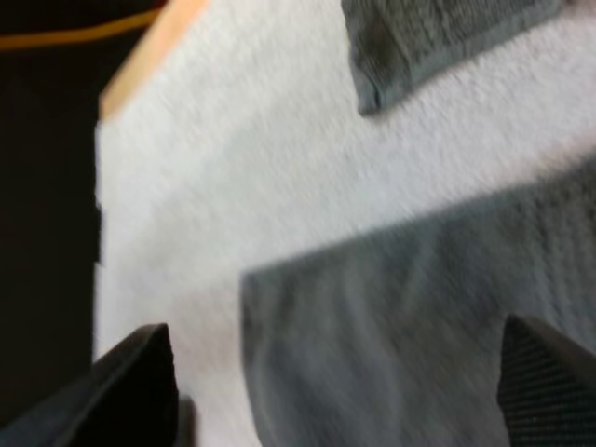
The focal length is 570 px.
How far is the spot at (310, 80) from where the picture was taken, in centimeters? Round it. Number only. 34
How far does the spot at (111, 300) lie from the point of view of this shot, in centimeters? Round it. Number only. 62
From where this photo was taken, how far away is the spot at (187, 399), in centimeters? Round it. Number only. 45
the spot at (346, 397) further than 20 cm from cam yep
